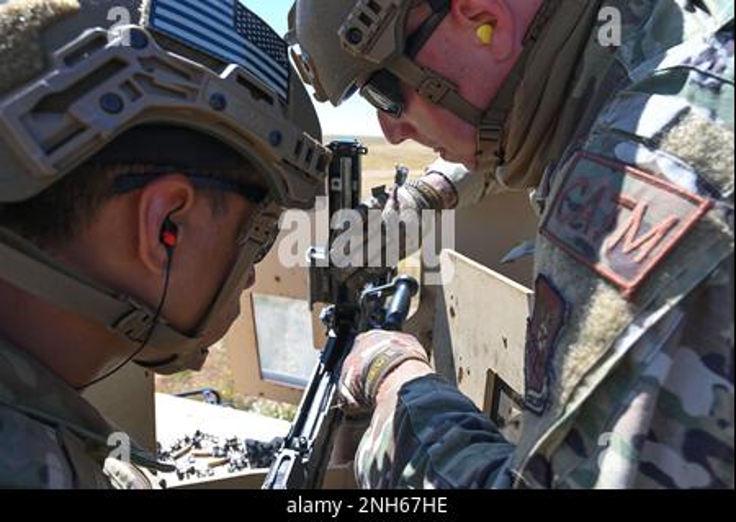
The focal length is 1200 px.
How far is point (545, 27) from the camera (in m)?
1.187
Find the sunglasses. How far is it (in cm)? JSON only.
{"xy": [211, 184], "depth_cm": 113.0}
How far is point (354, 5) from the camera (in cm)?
126.7
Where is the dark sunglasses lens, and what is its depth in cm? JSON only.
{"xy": [385, 94], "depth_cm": 131.2}
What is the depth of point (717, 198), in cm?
94.8
